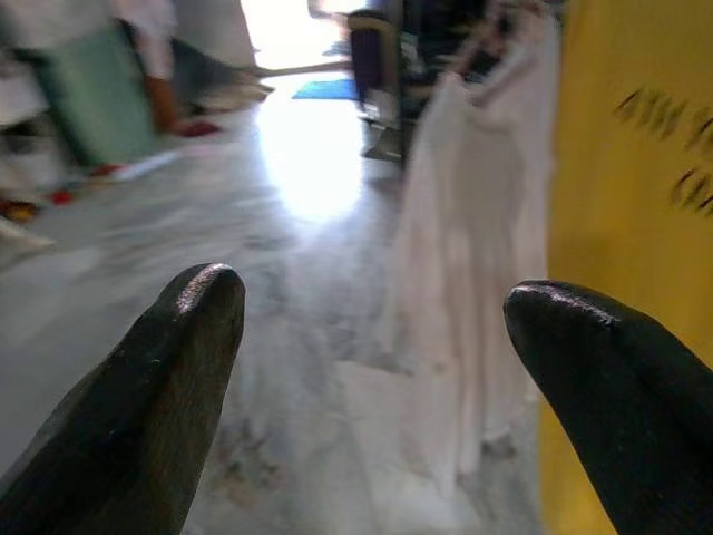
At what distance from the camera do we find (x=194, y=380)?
0.072 metres

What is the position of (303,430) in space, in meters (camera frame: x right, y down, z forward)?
(-0.114, 0.326, 0.894)

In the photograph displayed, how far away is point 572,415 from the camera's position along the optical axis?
0.266 feet

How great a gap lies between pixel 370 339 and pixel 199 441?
0.999m

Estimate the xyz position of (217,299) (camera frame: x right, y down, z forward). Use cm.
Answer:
(-2.7, 0.6, 8.4)

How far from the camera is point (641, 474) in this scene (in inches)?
2.57

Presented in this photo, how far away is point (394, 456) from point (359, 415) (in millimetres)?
110

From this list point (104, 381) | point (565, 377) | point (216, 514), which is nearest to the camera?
point (104, 381)

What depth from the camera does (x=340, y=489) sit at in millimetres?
809

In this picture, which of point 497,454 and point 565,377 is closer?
point 565,377

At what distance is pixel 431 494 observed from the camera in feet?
2.606

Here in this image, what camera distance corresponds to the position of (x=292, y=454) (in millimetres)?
862

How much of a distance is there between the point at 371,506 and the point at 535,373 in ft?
2.620

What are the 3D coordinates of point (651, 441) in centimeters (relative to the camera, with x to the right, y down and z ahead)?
(4.1, 2.5, 6.4)

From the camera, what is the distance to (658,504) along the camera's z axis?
6.3cm

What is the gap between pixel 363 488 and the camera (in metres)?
0.807

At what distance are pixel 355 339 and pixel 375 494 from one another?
0.355 meters

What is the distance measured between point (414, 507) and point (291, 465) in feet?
0.780

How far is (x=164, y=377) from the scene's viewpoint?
0.063 m

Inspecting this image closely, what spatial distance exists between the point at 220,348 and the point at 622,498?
0.072 metres

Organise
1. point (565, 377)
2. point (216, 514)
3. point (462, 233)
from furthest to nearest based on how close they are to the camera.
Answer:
point (216, 514), point (462, 233), point (565, 377)

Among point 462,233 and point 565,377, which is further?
point 462,233
